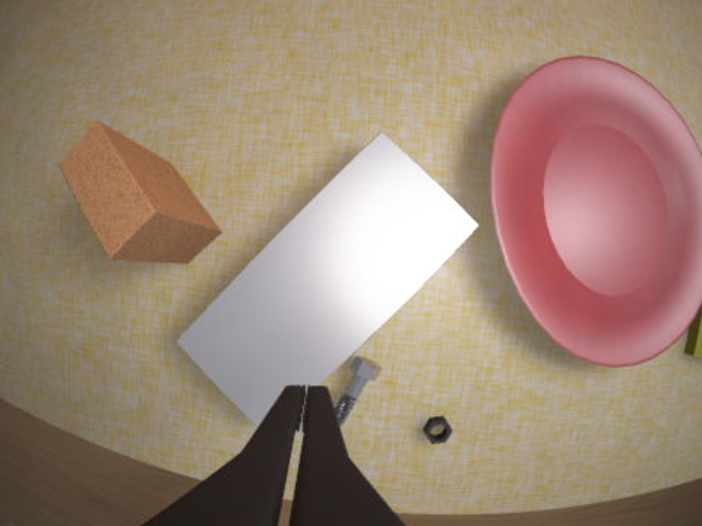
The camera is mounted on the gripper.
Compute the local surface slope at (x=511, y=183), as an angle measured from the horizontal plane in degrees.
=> Approximately 28 degrees
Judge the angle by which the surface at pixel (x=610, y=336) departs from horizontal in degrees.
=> Approximately 28 degrees
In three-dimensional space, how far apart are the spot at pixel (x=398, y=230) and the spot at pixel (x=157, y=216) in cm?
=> Approximately 12 cm
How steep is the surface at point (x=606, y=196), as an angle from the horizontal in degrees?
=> Approximately 0 degrees
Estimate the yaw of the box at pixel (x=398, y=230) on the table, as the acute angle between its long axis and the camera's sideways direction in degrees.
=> Approximately 45 degrees
